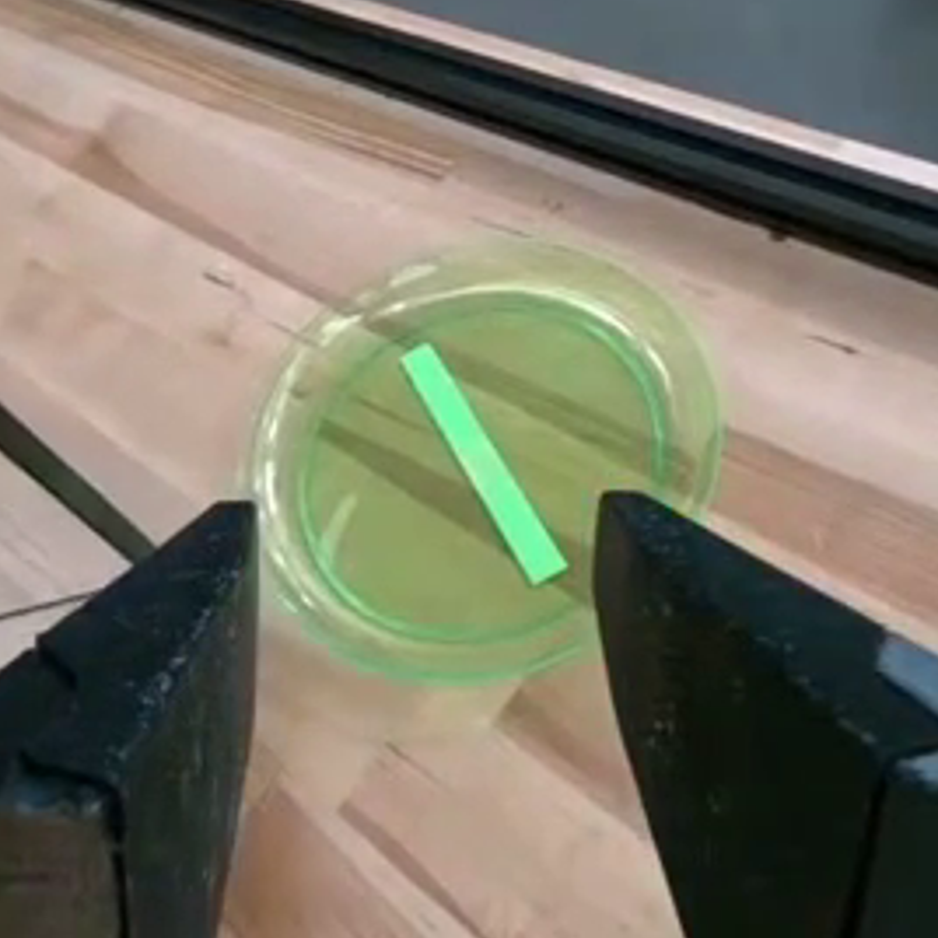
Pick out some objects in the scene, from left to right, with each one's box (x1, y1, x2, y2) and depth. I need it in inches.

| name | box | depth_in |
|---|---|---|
| clear green plate | [248, 242, 724, 682] | 14.7 |
| green rectangular block | [402, 346, 567, 584] | 15.5 |

